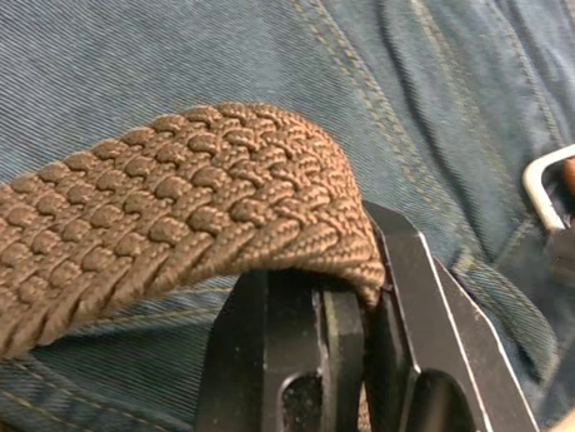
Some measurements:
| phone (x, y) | No phone in view |
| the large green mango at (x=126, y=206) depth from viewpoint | Not found |
| pixel of the braided belt | (x=139, y=227) |
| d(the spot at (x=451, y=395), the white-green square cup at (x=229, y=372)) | Not in view |
